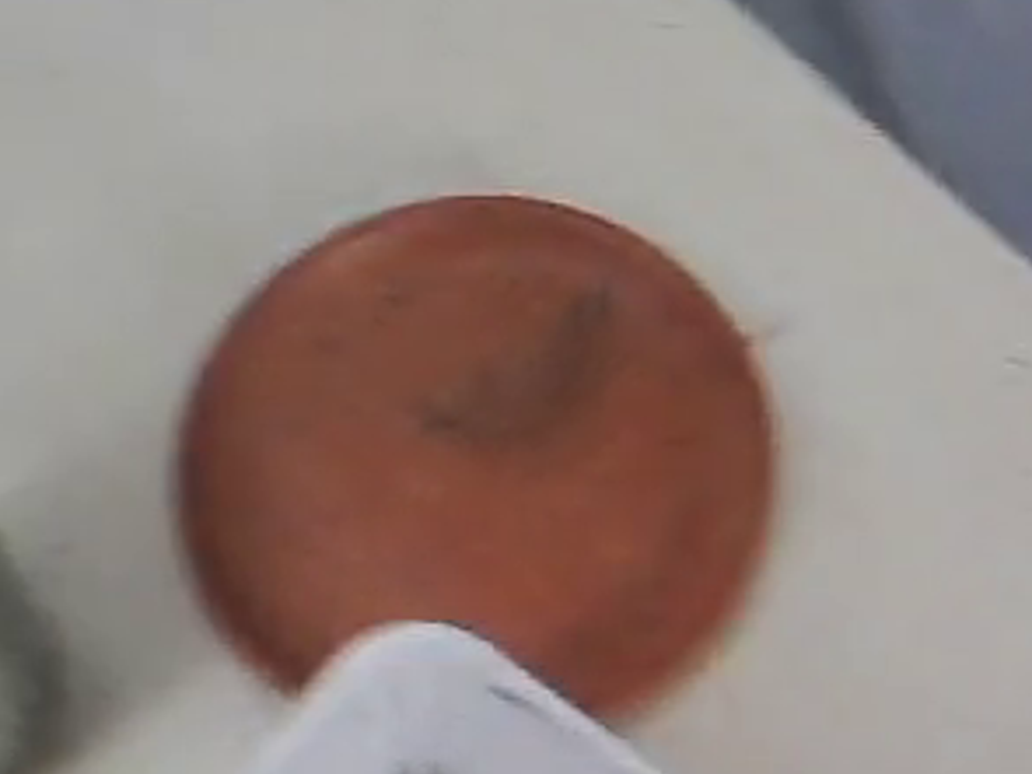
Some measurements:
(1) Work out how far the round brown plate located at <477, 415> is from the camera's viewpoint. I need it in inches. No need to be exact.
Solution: 17 inches
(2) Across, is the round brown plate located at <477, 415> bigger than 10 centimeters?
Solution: yes
